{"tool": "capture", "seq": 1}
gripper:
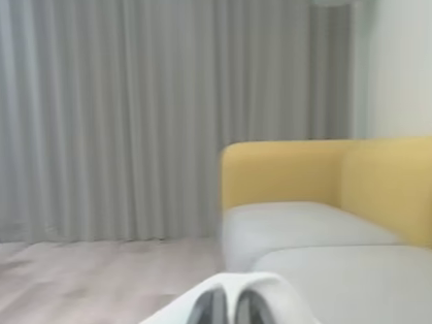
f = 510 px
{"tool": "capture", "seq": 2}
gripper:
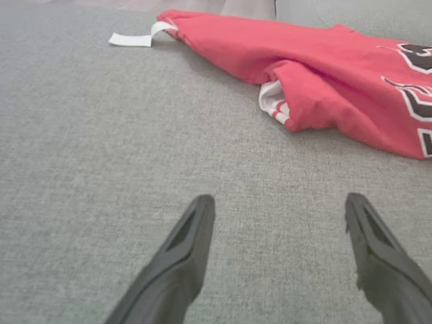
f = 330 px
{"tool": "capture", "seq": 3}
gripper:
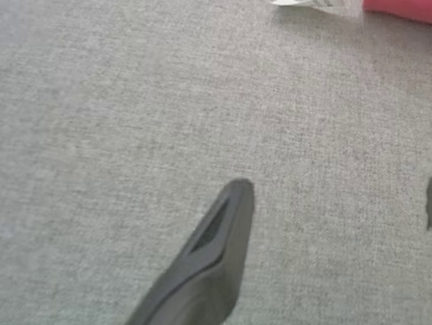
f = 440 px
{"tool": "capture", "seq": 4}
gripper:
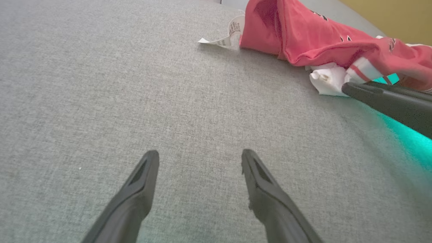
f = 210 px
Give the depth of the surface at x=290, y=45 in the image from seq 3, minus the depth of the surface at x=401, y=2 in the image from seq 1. -2.53 m
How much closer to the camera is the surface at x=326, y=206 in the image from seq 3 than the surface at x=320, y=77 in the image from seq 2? 0.06 m
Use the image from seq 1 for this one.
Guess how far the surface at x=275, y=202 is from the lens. 2.47 m
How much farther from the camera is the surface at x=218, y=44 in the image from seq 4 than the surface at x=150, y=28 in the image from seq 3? 0.04 m
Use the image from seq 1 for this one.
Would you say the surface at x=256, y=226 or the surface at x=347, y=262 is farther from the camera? The surface at x=256, y=226
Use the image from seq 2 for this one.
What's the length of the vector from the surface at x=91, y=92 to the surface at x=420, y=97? 0.21 m
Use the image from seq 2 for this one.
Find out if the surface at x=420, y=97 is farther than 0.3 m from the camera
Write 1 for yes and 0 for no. 0
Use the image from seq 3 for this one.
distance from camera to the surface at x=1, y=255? 0.14 m
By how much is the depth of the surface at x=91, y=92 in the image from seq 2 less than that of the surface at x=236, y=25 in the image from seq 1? 3.29 m
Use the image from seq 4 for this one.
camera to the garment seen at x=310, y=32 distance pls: 0.21 m
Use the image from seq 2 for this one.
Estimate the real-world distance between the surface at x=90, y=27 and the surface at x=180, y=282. 0.32 m
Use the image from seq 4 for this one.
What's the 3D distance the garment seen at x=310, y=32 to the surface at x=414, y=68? 0.09 m
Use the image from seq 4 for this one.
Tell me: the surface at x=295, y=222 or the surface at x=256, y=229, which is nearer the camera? The surface at x=295, y=222
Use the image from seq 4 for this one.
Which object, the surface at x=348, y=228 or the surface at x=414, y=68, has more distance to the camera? The surface at x=414, y=68
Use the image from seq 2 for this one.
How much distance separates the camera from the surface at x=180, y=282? 0.08 m
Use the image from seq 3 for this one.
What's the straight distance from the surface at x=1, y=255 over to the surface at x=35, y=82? 0.07 m
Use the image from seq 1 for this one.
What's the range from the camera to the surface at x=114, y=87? 3.50 m
